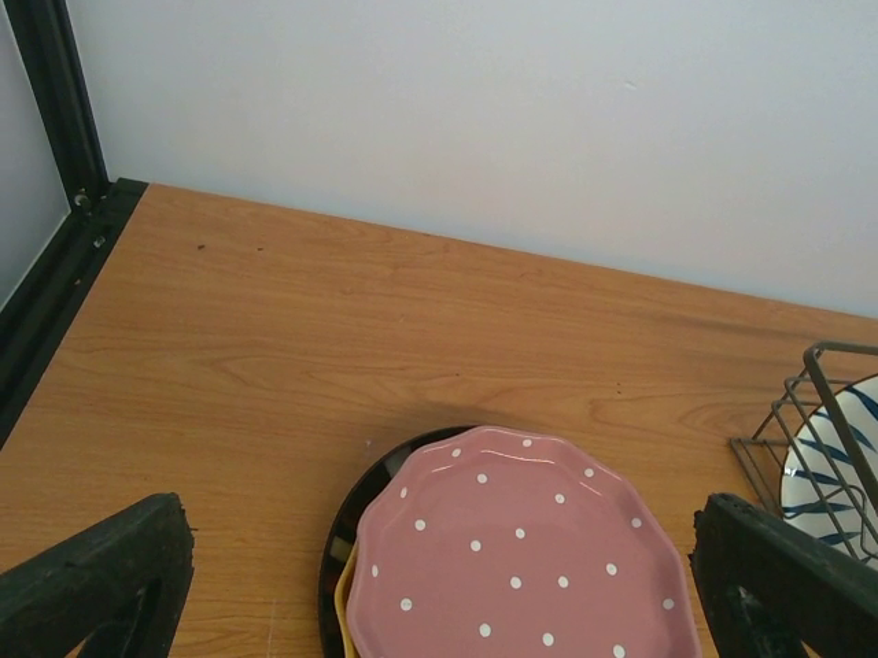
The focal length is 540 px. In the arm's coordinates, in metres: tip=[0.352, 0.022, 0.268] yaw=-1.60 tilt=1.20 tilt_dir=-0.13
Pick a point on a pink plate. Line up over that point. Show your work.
Pink plate: at (508, 547)
Going straight down, the gripper lands: below the image
Offset right in the image ≈ 0.097 m
Offset up in the image ≈ 0.085 m
Image right, in the arm's axes = (cos(yaw), sin(yaw)) = (cos(-1.60), sin(-1.60)) = (-0.029, -1.000)
Image up, in the arm's axes = (-sin(yaw), cos(yaw)) = (1.000, -0.029)
Move = offset right × image right + offset up × image up = 0.097 × (-0.029, -1.000) + 0.085 × (1.000, -0.029) = (0.082, -0.099) m
Target = tip + move = (0.352, 0.022) + (0.082, -0.099) = (0.434, -0.077) m
Distance to move = √(0.082² + (-0.099)²) = 0.129 m
Already lined up (within 0.02 m)? 0.129 ≥ 0.02, so no
